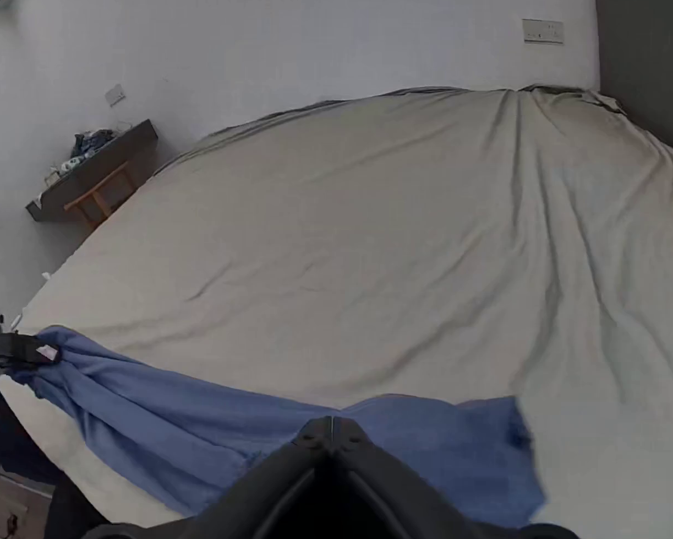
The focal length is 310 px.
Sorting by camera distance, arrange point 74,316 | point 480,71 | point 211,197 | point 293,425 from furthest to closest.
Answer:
point 480,71 → point 211,197 → point 74,316 → point 293,425

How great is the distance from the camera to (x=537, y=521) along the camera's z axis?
160 millimetres

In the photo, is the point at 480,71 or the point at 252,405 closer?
the point at 252,405

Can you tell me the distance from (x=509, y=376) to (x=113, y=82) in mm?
2241

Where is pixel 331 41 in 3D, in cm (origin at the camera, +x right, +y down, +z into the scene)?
(-1.7, -96.1, 110.5)

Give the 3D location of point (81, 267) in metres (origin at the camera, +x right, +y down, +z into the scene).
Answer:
(-0.804, -0.022, 0.776)

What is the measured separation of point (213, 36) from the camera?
3.762 feet

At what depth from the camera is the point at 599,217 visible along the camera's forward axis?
0.389 meters

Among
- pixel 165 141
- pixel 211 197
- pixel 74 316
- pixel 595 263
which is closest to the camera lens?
pixel 595 263

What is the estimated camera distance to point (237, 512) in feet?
0.176

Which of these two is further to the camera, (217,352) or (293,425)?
(217,352)

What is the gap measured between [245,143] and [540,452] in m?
1.268

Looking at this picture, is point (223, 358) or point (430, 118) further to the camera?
point (430, 118)

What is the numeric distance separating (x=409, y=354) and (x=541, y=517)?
20.8 centimetres

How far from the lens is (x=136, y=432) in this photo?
258 mm

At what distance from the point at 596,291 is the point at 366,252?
32.2 centimetres

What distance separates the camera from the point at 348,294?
1.321 feet

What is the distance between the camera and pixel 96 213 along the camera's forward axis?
1426 millimetres

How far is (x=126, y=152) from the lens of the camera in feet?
4.589

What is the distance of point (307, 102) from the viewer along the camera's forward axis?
1.332 m

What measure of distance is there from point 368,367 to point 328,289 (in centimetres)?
13.6

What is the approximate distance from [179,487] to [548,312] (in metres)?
0.438

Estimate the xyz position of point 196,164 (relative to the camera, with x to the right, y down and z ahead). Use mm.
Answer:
(-560, -429, 1141)
